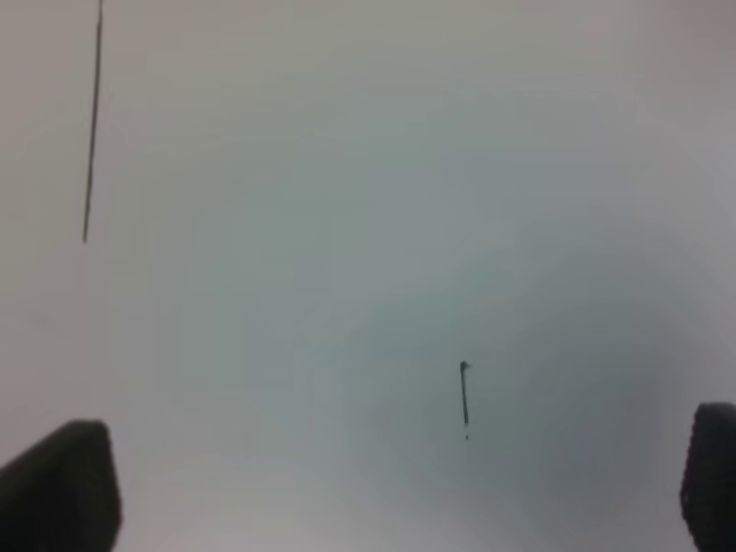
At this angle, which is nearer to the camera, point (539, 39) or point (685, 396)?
point (685, 396)

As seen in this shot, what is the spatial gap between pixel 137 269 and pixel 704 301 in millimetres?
331

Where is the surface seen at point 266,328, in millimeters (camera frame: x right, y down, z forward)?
(-60, 30, 403)

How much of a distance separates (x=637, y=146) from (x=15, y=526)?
0.426 meters

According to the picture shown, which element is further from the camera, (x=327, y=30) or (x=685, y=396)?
(x=327, y=30)

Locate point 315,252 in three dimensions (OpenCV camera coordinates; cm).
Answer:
(-3.3, -1.5, 41.8)

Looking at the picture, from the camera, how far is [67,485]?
103mm

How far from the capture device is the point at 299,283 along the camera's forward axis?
412 millimetres

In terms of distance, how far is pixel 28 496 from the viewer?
0.093 meters

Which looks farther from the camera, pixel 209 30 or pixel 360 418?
pixel 209 30

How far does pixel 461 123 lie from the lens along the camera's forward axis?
44.7 centimetres

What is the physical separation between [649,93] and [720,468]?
39.7 centimetres

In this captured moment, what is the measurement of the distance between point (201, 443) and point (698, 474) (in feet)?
1.012

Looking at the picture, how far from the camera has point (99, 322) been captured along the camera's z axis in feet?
1.324

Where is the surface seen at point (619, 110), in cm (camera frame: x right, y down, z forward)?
(15.8, -10.6, 45.0)

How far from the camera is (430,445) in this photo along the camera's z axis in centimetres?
38.1

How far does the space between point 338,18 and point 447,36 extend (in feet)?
0.243

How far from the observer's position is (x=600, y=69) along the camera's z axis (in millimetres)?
461

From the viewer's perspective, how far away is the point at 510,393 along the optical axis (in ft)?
1.282

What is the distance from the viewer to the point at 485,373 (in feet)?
1.295

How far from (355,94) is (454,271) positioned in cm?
13.5
